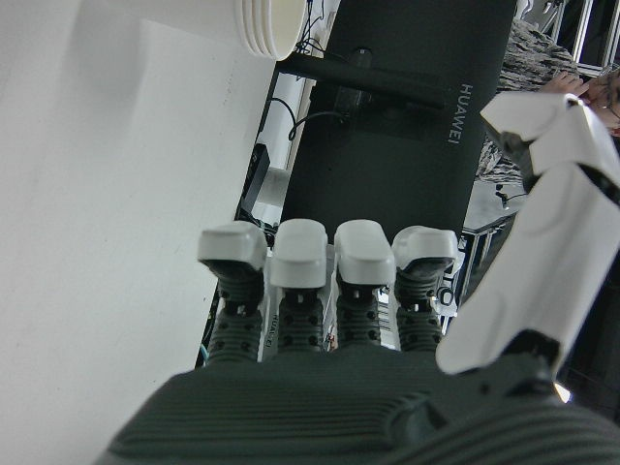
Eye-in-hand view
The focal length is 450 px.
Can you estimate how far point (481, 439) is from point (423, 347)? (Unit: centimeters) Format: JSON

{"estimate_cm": 11.0}

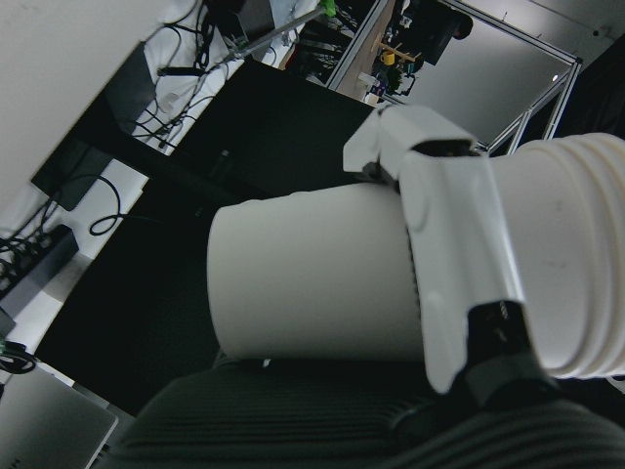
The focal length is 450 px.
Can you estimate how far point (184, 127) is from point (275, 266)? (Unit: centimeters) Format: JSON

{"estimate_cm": 80.3}

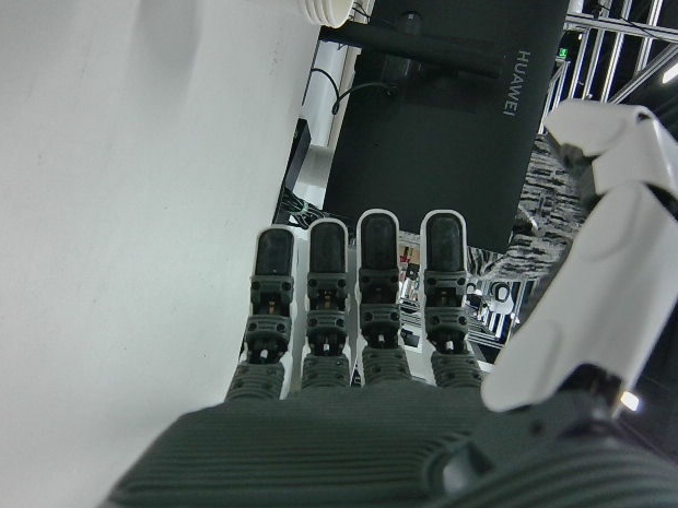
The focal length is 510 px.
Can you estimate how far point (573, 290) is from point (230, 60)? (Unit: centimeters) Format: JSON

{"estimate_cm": 44.7}

